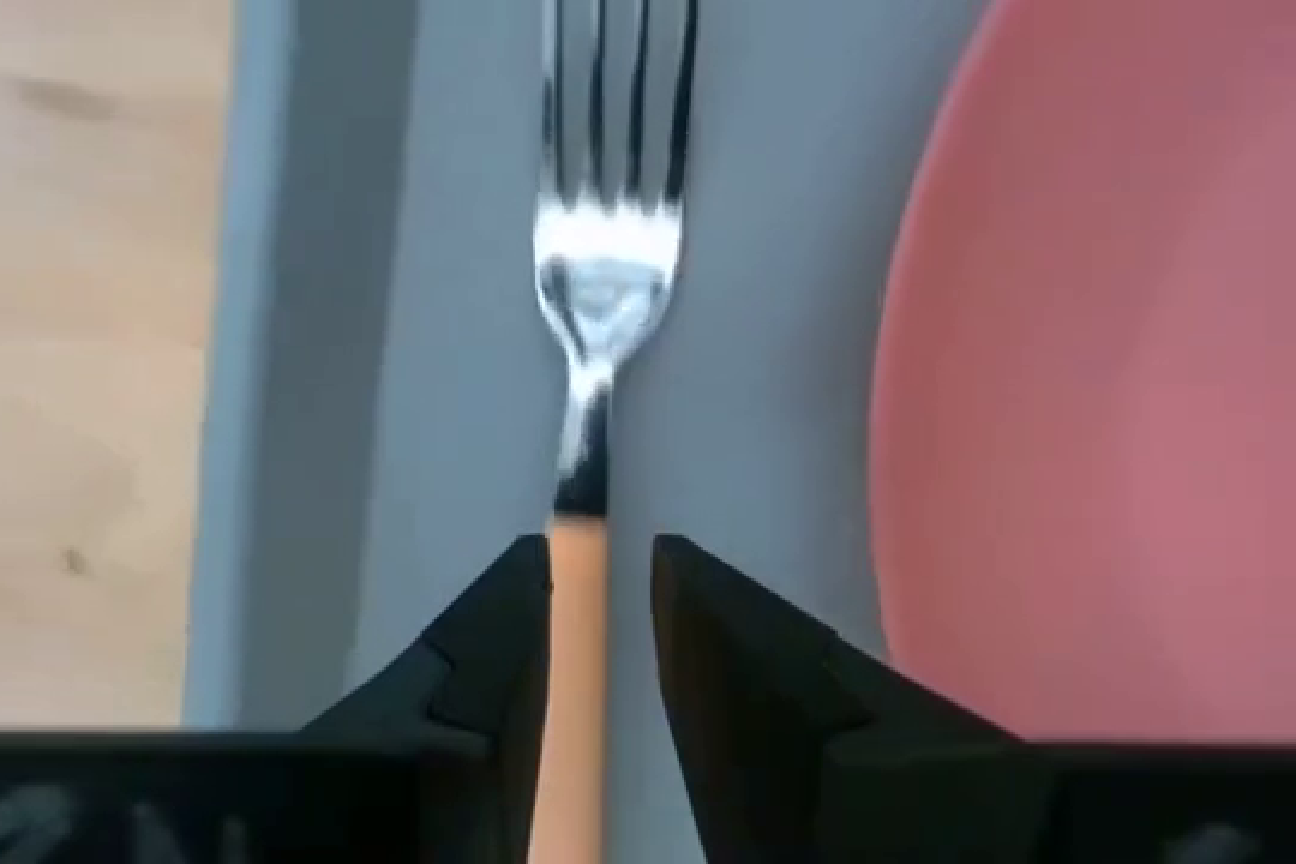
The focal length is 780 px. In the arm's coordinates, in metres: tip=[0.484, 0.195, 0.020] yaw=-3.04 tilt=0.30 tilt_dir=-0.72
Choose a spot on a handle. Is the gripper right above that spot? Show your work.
Handle: pixel (579, 598)
Spot straight below the gripper: (624, 524)
Gap right in the picture ≈ -0.006 m
Gap up in the picture ≈ -0.011 m
Picture right, in the arm's axes = (cos(yaw), sin(yaw)) = (cos(-3.04), sin(-3.04)) = (-0.995, -0.101)
Picture up, in the arm's axes = (-sin(yaw), cos(yaw)) = (0.101, -0.995)
Move = gap right × picture right + gap up × picture up = -0.006 × (-0.995, -0.101) + (-0.011) × (0.101, -0.995) = (0.005, 0.012) m
Goal = tip + move = (0.484, 0.195) + (0.005, 0.012) = (0.489, 0.207) m
Distance to move = √(0.005² + 0.012²) = 0.013 m
Lined up (within 0.02 m)? 0.013 < 0.02, so yes
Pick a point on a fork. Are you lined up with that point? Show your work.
Fork: pixel (584, 361)
Spot straight below the gripper: (624, 524)
Gap right in the picture ≈ -0.006 m
Gap up in the picture ≈ 0.027 m
Picture right, in the arm's axes = (cos(yaw), sin(yaw)) = (cos(-3.04), sin(-3.04)) = (-0.995, -0.101)
Picture up, in the arm's axes = (-sin(yaw), cos(yaw)) = (0.101, -0.995)
Move = gap right × picture right + gap up × picture up = -0.006 × (-0.995, -0.101) + 0.027 × (0.101, -0.995) = (0.009, -0.026) m
Goal = tip + move = (0.484, 0.195) + (0.009, -0.026) = (0.493, 0.169) m
Distance to move = √(0.009² + (-0.026)²) = 0.028 m
Lined up (within 0.02 m)? 0.028 ≥ 0.02, so no
